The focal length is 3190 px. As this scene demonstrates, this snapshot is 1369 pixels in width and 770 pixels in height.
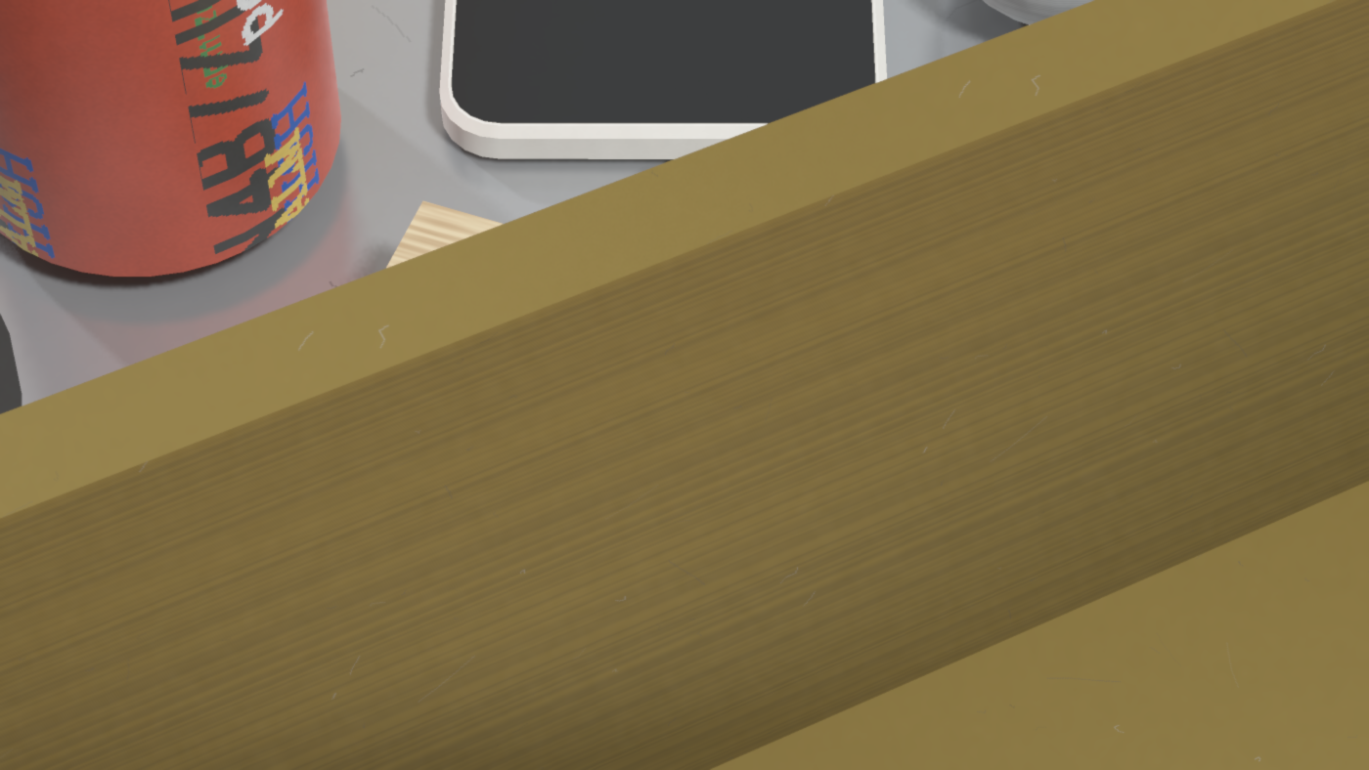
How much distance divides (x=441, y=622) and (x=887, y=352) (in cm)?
6.4

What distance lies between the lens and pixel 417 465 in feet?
1.191

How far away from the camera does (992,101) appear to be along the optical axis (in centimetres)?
37.1

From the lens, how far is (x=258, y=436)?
13.59 inches

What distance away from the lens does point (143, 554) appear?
0.351m

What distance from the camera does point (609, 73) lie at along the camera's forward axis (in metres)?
0.525

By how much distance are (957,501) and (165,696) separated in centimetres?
11.3

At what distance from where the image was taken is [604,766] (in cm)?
43.6

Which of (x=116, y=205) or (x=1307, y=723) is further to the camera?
(x=116, y=205)

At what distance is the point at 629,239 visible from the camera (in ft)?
1.175

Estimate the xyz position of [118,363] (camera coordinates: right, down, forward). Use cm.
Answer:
(-8.9, -0.3, 49.9)

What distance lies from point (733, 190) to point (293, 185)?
0.157 metres

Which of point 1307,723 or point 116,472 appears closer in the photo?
point 116,472

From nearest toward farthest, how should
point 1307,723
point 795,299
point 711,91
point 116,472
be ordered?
point 116,472
point 795,299
point 1307,723
point 711,91

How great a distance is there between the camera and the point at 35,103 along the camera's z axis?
1.546ft

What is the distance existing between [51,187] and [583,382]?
0.494 ft

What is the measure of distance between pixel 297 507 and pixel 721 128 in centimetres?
17.6

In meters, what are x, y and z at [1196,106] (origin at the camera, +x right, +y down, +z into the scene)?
(0.062, -0.033, 0.383)

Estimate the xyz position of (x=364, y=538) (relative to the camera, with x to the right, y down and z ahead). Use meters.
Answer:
(-0.037, 0.018, 0.369)

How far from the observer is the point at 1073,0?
0.520m

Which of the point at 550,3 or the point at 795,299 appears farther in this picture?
the point at 550,3

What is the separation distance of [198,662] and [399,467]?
0.035 m

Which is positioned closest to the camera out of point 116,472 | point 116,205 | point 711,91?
point 116,472
